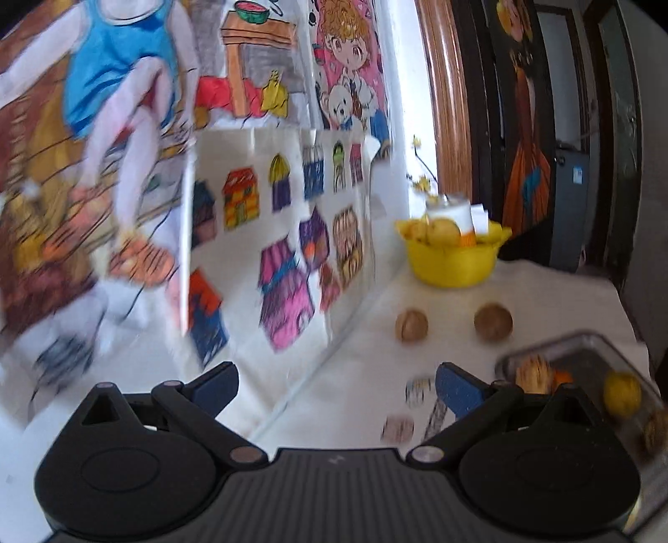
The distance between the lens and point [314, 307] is 13.9 inches.
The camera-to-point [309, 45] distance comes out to 11.0 inches.
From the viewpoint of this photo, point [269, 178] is 10.2 inches away.
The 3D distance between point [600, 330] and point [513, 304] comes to 6.6 inches.
